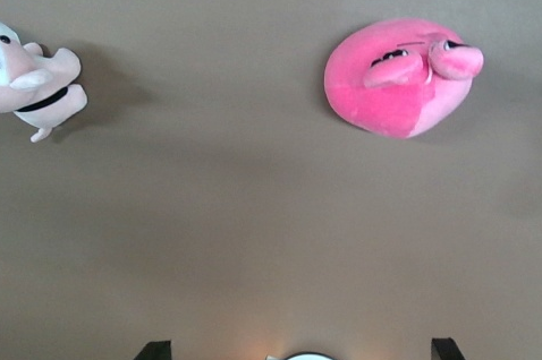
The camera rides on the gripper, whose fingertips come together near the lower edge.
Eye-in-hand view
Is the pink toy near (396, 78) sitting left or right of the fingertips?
right
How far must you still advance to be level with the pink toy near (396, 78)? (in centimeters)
30.0
